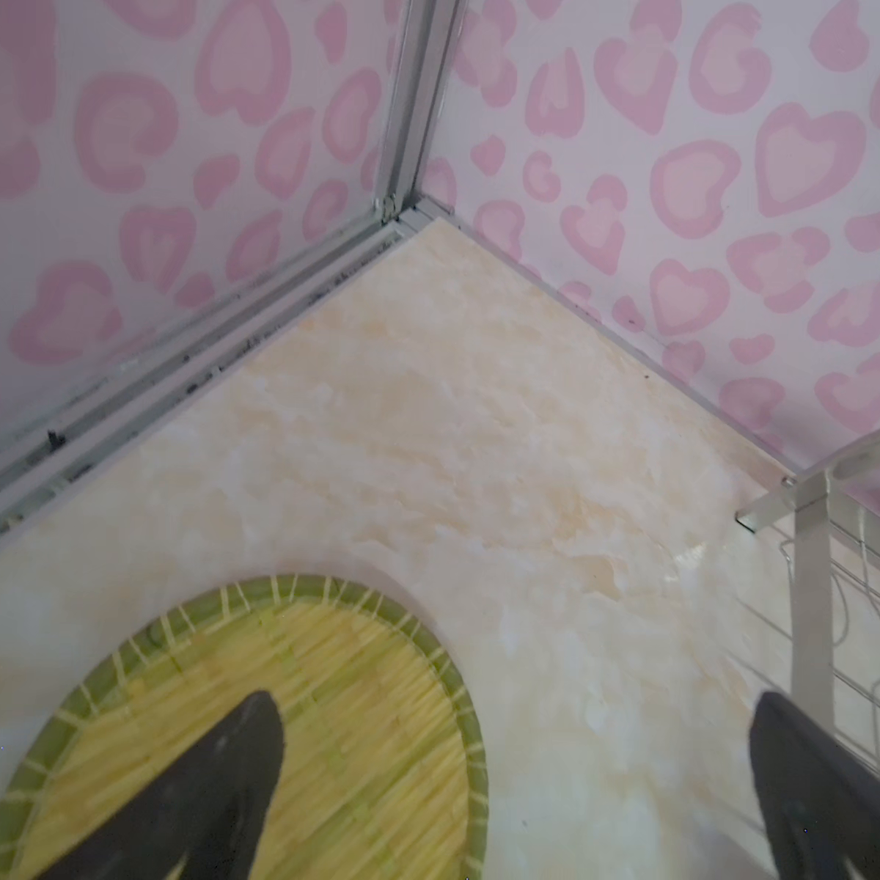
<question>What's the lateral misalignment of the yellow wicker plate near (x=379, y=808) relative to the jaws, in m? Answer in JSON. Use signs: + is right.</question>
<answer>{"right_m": -0.057}</answer>
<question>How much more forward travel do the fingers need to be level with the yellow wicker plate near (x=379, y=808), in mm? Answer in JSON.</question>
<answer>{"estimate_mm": 69}</answer>
